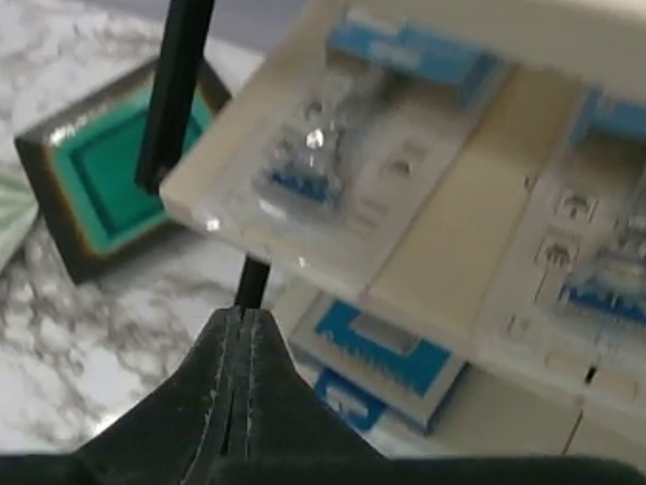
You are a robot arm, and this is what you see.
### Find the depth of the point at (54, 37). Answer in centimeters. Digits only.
82.8

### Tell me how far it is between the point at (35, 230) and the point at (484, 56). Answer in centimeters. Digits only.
47.5

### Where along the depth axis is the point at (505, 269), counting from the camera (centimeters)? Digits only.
34.1

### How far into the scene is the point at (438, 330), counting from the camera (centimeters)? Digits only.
33.8

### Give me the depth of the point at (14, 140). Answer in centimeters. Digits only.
72.7

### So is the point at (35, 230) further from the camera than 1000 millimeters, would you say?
No

